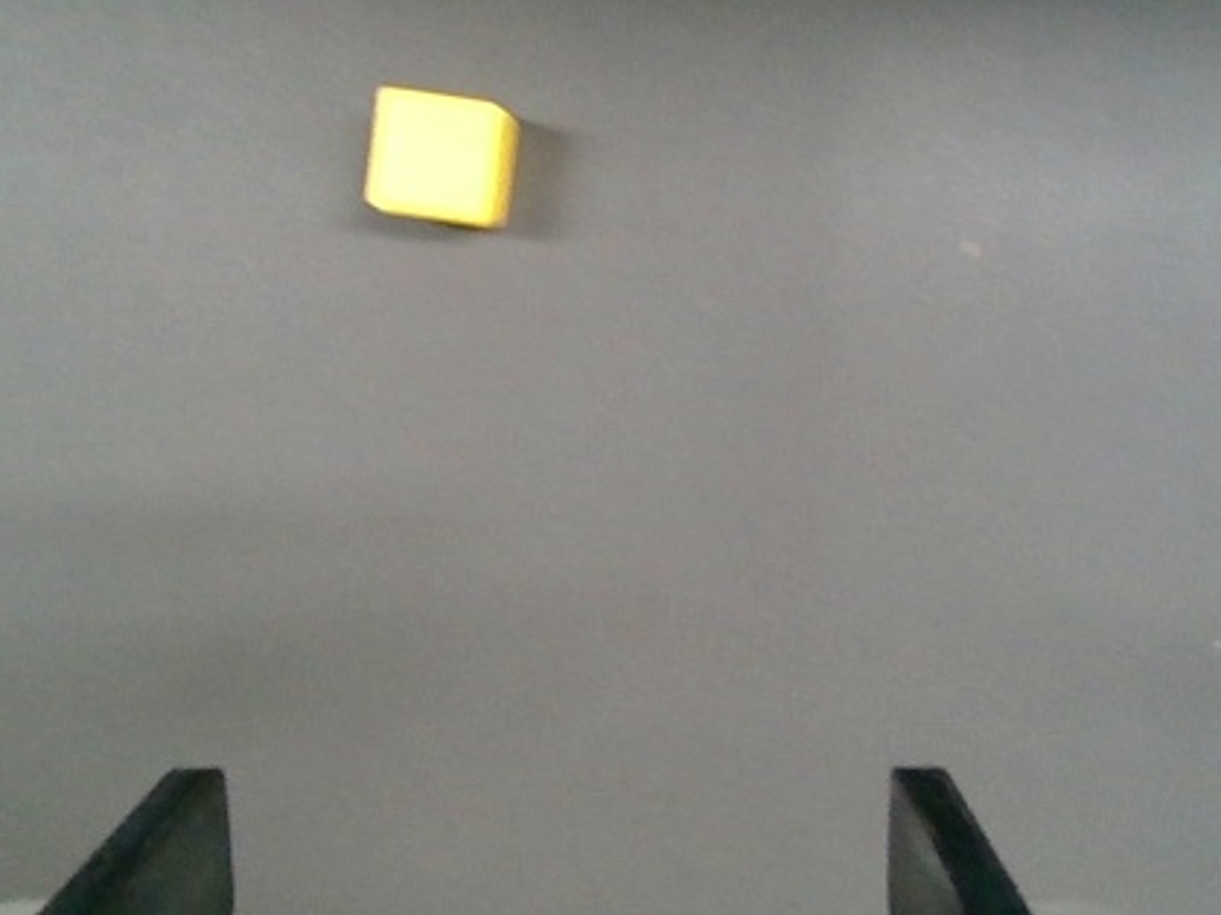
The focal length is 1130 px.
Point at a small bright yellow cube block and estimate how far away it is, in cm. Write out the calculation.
Position in the image: (444, 150)
Edge pixels: (372, 147), (513, 168)
Size in pixels = √((513 − 372)² + (168 − 147)²) = 143 px
Actual size ≈ 6.1 cm
Depth = focal length × actual size / size in pixels = 1130 × 6.1 / 143 = 48.2 cm
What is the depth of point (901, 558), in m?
0.546
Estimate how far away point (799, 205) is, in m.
0.521
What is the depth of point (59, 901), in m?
0.118
